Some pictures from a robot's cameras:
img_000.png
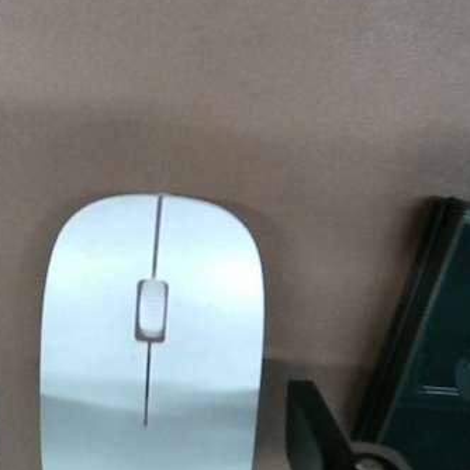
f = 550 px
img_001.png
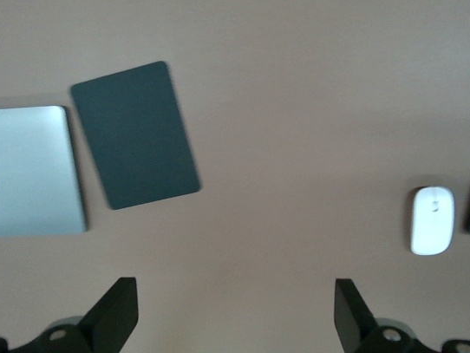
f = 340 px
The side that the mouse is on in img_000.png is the left.
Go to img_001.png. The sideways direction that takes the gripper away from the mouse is left.
